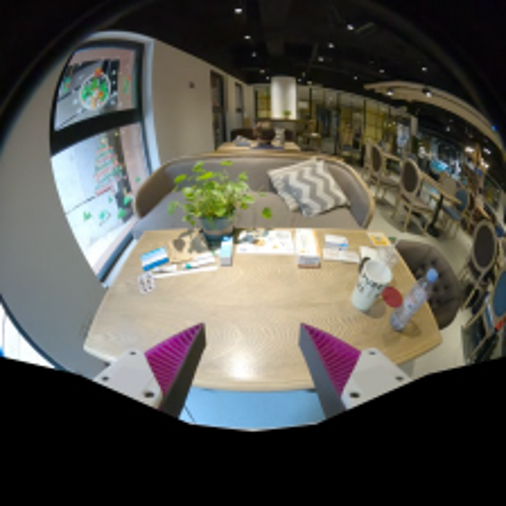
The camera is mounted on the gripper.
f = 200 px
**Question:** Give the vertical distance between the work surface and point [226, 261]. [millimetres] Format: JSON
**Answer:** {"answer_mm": 16}

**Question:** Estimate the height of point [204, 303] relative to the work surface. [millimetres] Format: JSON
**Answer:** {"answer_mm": 0}

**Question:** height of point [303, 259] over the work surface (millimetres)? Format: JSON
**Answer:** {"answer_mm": 32}

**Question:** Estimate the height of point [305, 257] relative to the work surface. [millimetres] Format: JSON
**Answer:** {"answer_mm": 40}

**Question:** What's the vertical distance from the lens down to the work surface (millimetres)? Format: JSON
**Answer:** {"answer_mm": 464}

